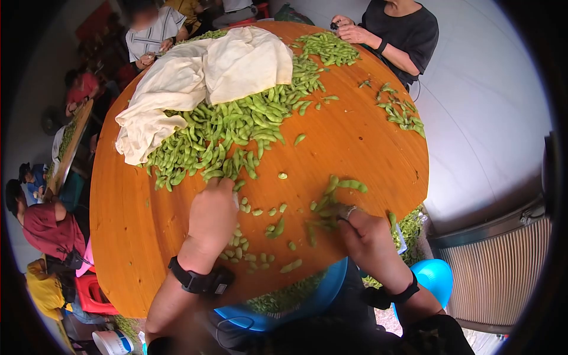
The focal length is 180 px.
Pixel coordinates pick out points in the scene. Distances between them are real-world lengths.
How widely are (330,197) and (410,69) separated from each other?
2.271 ft

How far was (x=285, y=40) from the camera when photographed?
557mm

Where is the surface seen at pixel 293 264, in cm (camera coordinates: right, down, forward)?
(2.1, 14.5, 27.8)

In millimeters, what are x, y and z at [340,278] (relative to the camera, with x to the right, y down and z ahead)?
(150, 254, 389)

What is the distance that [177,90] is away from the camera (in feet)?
1.02

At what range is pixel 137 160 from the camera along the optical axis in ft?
1.16

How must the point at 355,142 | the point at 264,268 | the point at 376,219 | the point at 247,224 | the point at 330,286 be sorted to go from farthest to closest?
the point at 330,286 > the point at 355,142 > the point at 247,224 > the point at 264,268 > the point at 376,219

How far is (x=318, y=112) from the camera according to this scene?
39.3 centimetres

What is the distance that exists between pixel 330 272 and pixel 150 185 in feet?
1.69

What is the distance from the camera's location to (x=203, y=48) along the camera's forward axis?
0.41m

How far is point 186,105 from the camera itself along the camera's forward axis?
32.5cm

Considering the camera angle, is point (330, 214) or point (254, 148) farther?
point (254, 148)

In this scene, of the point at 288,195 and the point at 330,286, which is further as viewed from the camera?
the point at 330,286

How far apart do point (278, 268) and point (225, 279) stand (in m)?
0.09

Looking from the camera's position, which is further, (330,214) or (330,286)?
(330,286)

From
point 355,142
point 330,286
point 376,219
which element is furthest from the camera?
point 330,286

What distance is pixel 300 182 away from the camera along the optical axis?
33.6cm

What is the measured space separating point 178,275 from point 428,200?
149.3 centimetres

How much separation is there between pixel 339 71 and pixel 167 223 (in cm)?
59.9

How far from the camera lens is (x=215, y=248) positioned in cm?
22.5

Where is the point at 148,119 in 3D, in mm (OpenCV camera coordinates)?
(-281, -124, 299)

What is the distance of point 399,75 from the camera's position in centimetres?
61.0

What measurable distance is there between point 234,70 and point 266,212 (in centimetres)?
29.6
